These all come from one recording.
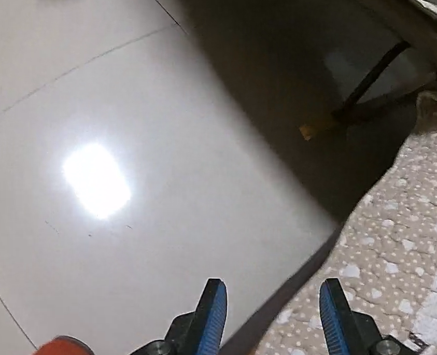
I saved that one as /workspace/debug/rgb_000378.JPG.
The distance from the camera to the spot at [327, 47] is 83.7 cm.
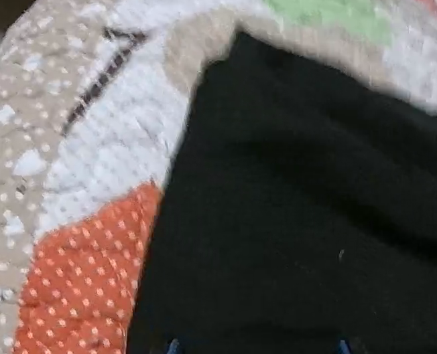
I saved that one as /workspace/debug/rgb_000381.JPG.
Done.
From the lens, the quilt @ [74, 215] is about 14.8 cm away.
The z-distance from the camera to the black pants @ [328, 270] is 13.8 cm.
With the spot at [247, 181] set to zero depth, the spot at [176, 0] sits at 5.7 cm.
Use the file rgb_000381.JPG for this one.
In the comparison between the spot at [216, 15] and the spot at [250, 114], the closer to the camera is the spot at [250, 114].
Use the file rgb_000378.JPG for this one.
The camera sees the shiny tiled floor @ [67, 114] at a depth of 54.5 cm.
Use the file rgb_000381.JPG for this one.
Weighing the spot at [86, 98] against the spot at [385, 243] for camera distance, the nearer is the spot at [385, 243].
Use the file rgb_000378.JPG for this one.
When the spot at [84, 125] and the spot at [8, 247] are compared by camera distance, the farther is the spot at [84, 125].
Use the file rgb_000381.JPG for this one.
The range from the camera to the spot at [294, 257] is 13.9 cm.
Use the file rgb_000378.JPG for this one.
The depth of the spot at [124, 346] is 44.6 cm.
